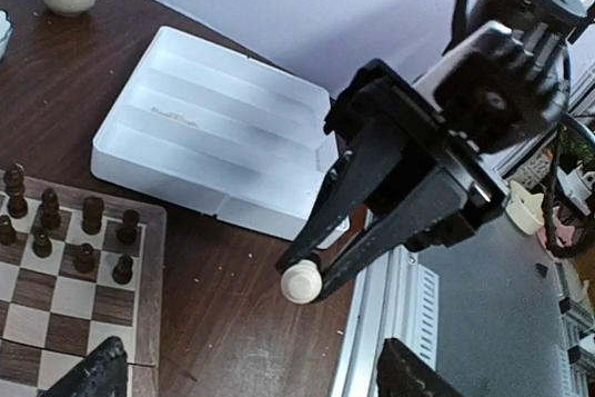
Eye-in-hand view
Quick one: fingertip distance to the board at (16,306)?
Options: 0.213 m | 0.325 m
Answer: 0.213 m
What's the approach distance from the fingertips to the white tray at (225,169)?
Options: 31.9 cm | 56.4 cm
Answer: 31.9 cm
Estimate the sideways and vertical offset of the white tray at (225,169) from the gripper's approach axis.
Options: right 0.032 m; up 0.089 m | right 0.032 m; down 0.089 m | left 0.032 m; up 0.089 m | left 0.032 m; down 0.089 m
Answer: left 0.032 m; down 0.089 m
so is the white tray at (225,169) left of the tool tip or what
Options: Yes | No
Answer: Yes
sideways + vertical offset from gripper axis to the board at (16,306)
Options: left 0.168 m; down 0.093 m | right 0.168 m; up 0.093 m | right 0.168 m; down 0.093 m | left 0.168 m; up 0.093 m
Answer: left 0.168 m; down 0.093 m
